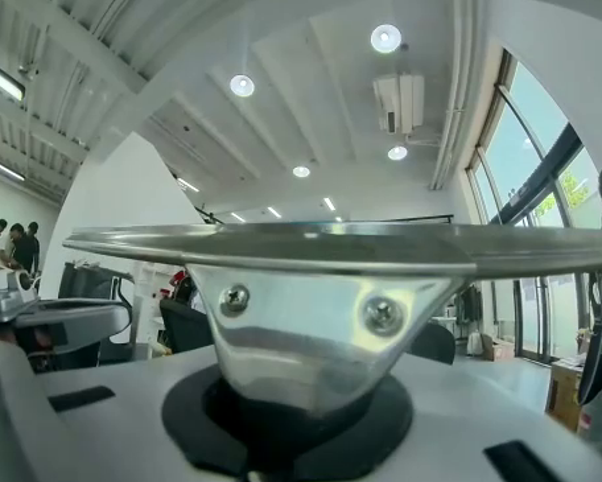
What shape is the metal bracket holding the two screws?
It is roughly a trapezoid, wide at the top and narrowing toward the bottom.
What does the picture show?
It shows a close-up of a screwed metal fixture with a wide, flat top in a bright, high-ceilinged room with large windows.
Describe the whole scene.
A shiny metal piece with two visible screws and a wide, thin top edge fills the foreground, above a black base. Behind it is a bright indoor space with a white beamed ceiling, round and strip lights, and tall windows on the right. A few people are at the far left, and chairs and boxes are in the background.
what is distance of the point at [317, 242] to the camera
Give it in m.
0.07 m.
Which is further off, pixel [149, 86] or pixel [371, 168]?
Pixel [371, 168].
